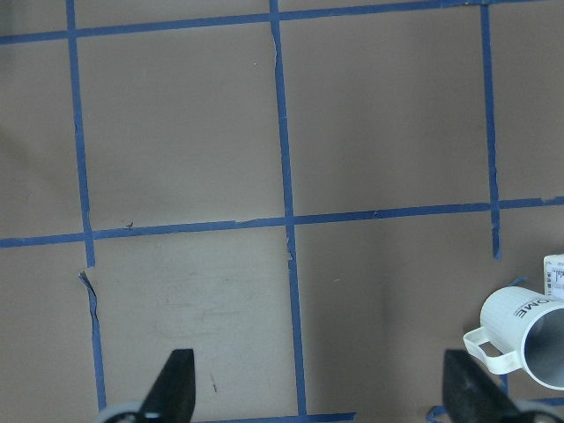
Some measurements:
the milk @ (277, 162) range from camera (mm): milk not visible
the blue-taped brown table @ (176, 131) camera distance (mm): 483
